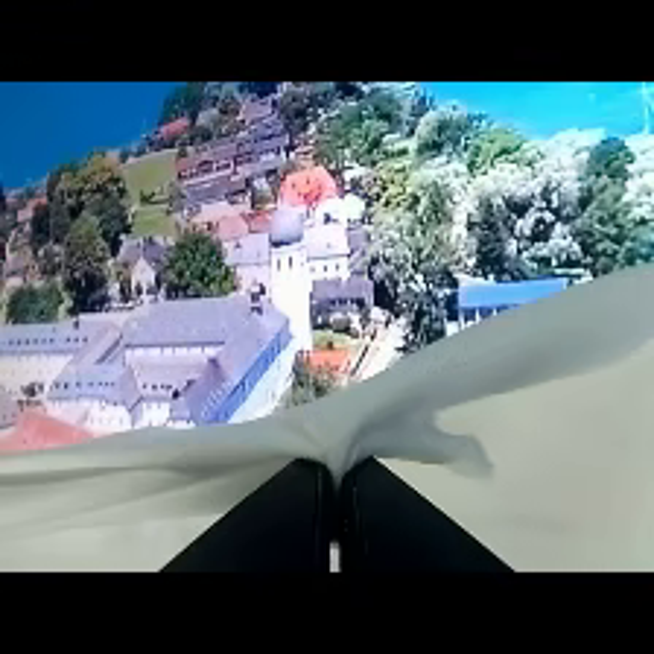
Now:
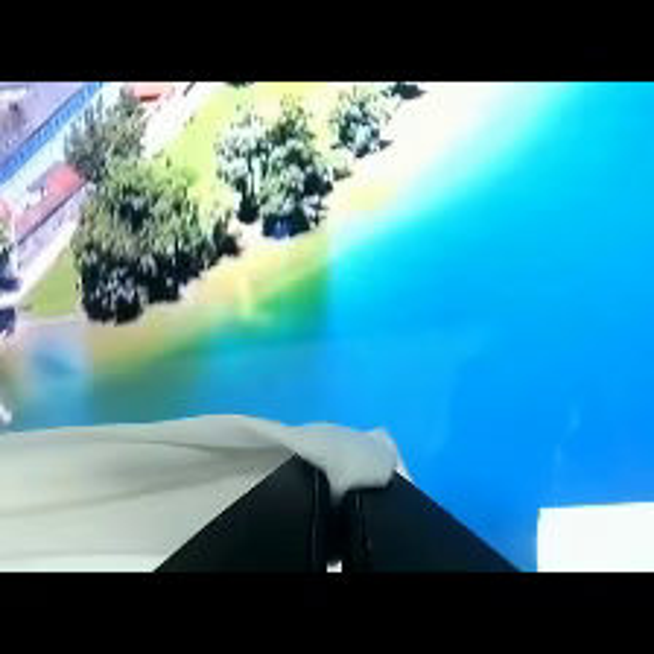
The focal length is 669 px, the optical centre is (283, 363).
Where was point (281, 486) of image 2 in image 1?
on the gripper
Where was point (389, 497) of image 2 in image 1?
on the gripper
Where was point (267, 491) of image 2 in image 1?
on the gripper
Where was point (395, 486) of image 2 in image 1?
on the gripper
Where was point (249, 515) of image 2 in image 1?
on the gripper
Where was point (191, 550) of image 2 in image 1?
on the gripper
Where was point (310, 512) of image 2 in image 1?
on the gripper
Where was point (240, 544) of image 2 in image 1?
on the gripper
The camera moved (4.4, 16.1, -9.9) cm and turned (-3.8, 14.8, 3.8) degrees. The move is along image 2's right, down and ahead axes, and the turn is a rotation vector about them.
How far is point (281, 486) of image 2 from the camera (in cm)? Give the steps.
In image 1: it moves with the camera, so can't triangulate
Depth by eye ~ 13.5 cm
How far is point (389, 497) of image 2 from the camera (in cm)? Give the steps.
In image 1: it moves with the camera, so can't triangulate
Depth by eye ~ 12.9 cm
